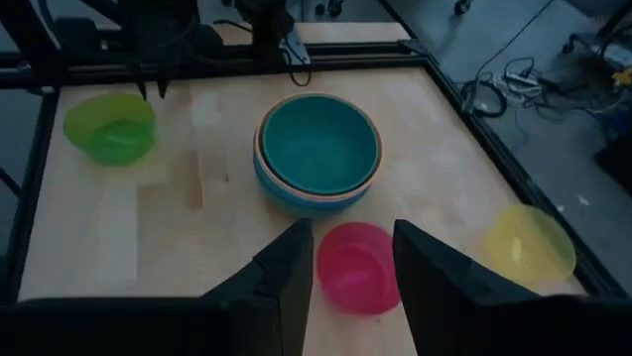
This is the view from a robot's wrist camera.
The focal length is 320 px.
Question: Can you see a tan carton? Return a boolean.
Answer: false

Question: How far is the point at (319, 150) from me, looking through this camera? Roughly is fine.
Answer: 19 in

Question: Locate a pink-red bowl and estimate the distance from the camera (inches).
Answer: (358, 265), 17 in

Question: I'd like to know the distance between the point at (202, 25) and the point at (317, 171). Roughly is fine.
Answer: 10 in

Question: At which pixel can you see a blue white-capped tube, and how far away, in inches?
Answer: no blue white-capped tube in view

